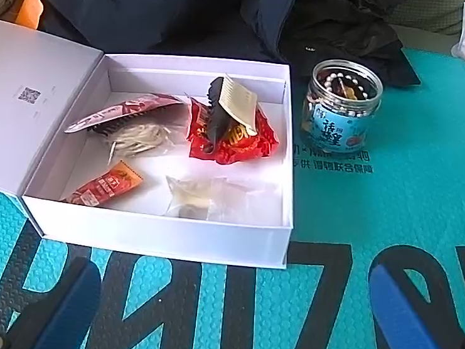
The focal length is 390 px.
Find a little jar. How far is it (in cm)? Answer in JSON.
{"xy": [342, 105], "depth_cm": 37.0}
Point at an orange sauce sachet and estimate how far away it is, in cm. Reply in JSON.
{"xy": [106, 187], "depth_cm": 36.0}
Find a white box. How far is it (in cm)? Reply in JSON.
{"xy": [174, 231], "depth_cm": 29.5}
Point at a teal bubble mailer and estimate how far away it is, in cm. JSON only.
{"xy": [425, 225], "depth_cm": 35.9}
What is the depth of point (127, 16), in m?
0.395
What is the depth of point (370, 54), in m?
0.503
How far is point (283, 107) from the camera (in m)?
0.457
